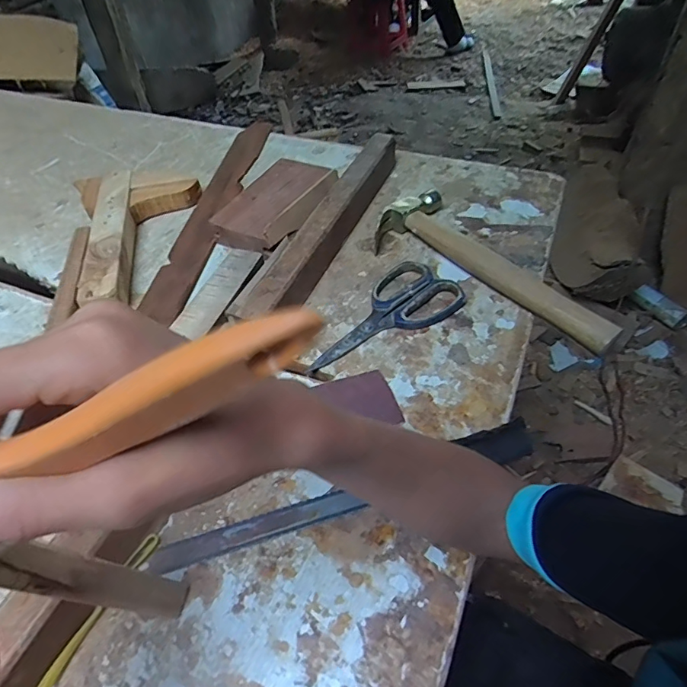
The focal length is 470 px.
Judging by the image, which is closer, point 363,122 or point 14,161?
point 14,161

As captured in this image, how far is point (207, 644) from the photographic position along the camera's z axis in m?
0.32

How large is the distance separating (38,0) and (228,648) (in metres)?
2.35

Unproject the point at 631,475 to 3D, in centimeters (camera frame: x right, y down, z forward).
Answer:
(69.2, 31.8, 114.1)

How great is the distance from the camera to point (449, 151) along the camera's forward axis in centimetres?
239.3

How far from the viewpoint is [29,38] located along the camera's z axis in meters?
1.51

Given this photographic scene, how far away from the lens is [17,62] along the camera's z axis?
151.3 centimetres

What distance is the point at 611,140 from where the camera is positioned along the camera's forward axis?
95.77 inches

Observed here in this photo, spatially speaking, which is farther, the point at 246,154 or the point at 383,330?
the point at 246,154

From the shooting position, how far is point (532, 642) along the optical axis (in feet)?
1.58

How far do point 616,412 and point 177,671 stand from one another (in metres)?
1.29

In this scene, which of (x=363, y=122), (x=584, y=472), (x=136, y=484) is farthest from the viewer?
(x=363, y=122)

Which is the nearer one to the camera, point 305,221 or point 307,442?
point 307,442

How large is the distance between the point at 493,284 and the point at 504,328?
57 mm

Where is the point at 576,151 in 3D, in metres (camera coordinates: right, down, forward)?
(1.138, -0.934, 2.312)

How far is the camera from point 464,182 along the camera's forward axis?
67.0cm

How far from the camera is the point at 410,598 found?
0.33m

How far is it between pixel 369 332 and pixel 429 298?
7.7 cm

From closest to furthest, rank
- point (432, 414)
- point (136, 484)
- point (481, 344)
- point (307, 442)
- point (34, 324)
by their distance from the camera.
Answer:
point (136, 484) → point (307, 442) → point (432, 414) → point (481, 344) → point (34, 324)

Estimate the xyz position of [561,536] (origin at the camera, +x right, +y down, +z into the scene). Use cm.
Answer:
(12.8, 11.3, 27.8)

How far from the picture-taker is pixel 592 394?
1.30 meters

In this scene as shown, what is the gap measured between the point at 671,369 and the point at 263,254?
4.343 feet

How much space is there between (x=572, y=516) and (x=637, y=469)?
3.521 ft
